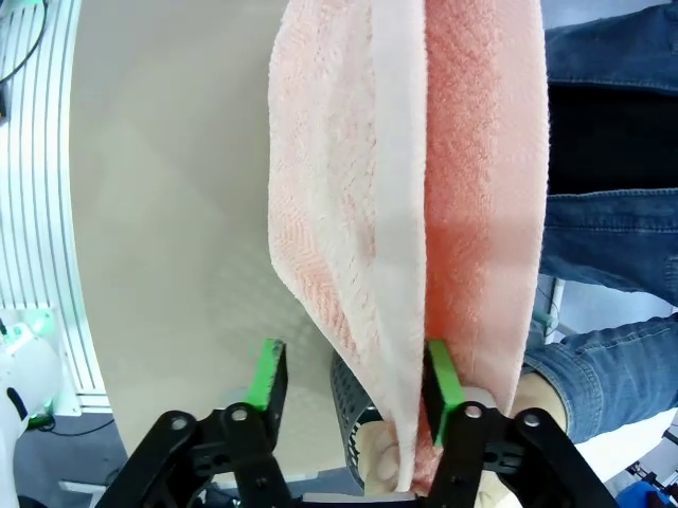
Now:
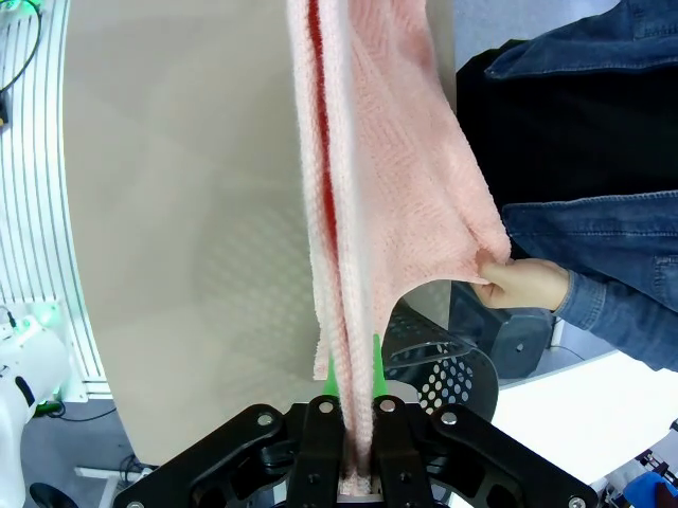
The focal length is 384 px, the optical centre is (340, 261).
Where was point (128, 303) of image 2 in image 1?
[133, 311]
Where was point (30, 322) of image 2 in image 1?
[21, 330]
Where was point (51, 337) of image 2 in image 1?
[43, 346]
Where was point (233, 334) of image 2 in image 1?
[245, 346]
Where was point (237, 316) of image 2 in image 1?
[250, 327]
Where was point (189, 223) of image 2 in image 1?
[202, 228]
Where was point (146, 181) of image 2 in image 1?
[158, 182]
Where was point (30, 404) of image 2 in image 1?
[22, 418]
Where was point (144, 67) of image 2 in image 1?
[161, 61]
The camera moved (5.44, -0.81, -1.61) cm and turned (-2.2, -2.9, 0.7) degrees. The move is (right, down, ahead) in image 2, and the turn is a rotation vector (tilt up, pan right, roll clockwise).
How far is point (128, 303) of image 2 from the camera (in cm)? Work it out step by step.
Match in image 1: (133, 311)
Lens distortion: too large to triangulate
Estimated depth ≈ 52.2 cm
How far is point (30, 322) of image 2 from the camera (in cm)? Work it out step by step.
Match in image 1: (21, 330)
Lens distortion: too large to triangulate
Estimated depth ≈ 59.4 cm
